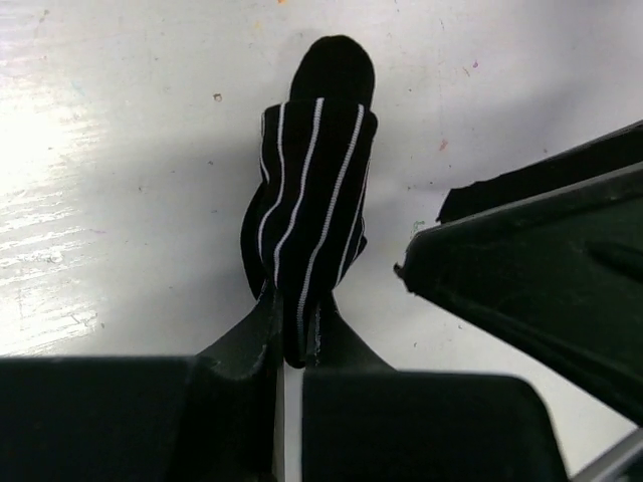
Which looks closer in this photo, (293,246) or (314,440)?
(314,440)

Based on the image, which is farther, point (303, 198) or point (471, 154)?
point (471, 154)

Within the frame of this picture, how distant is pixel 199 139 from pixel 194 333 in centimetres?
7.1

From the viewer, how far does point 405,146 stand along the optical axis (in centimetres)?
17.4

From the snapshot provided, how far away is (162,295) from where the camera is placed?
13.9 cm

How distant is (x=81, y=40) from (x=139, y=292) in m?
0.081

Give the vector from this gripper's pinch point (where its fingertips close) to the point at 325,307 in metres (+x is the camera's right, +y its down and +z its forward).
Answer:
(0.007, 0.001, -0.036)

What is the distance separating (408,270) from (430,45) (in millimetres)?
131

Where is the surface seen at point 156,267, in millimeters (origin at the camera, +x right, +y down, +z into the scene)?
(-57, 8, 137)

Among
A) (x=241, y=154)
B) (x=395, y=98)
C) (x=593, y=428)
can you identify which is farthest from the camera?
(x=593, y=428)

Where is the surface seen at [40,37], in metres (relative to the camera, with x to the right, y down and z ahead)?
(-0.081, -0.060, 0.113)

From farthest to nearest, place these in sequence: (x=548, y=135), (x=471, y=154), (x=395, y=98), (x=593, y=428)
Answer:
1. (x=593, y=428)
2. (x=548, y=135)
3. (x=471, y=154)
4. (x=395, y=98)

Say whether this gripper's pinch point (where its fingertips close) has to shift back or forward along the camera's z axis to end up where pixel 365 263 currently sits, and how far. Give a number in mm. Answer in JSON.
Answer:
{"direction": "forward", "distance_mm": 25}

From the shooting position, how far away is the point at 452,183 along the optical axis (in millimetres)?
190

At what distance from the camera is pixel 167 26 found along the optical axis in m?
0.127

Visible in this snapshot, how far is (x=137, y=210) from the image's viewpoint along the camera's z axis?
13.1cm

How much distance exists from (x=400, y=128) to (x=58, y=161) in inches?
5.09

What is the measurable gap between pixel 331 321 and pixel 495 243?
0.045 metres

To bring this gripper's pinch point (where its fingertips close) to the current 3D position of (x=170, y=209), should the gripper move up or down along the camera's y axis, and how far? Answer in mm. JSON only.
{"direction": "up", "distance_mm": 30}

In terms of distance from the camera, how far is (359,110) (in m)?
0.115

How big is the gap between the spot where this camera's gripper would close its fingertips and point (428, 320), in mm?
80

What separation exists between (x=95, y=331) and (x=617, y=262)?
145 mm

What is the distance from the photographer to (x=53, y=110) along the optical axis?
11.7 cm

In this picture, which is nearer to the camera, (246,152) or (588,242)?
(588,242)

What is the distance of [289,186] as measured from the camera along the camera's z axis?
0.119m

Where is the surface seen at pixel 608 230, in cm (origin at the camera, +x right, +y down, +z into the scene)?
(4.9, -0.2, 6.6)

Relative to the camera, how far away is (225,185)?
0.468 ft
